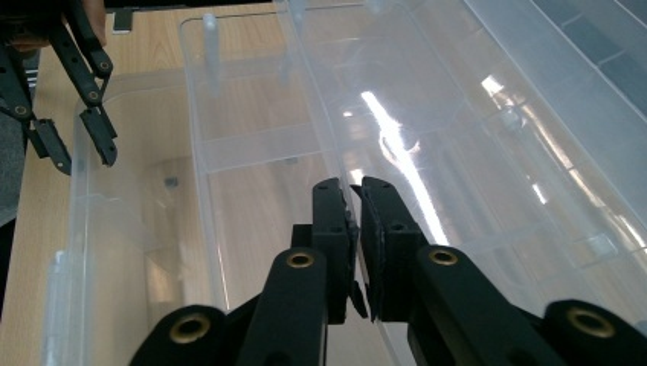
Estimate how far from the lens the spot at (435,279) is.
Answer:
Approximately 63 millimeters
Length of the straight line joining the spot at (125,19) and the spot at (148,148)?
Answer:
Approximately 219 millimeters
Checking: how far is the spot at (435,279) from the spot at (84,316)?
Answer:
Approximately 194 millimeters
How far is it from the spot at (84,293) over to the spot at (368,340)?
Answer:
Approximately 201 millimeters
how much deeper in the frame is the spot at (368,340) than the spot at (84,316)
Answer:
Approximately 92 millimeters
